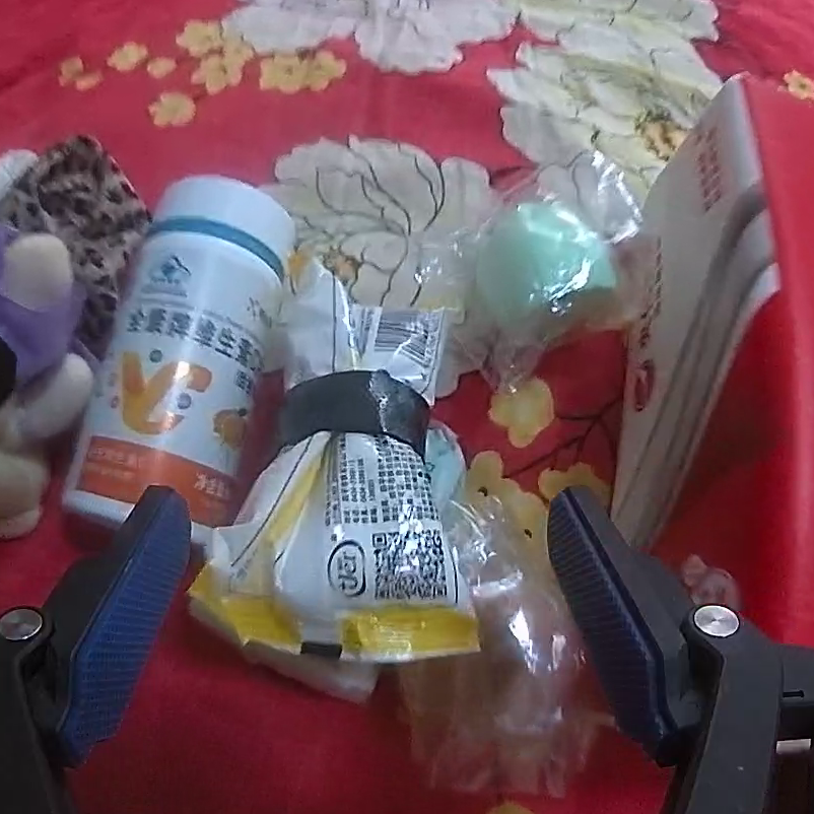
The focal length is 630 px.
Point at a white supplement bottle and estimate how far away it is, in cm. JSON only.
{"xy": [170, 413], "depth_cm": 15.8}
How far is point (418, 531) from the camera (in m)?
0.128
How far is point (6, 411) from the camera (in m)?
0.155
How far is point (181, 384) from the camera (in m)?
0.161
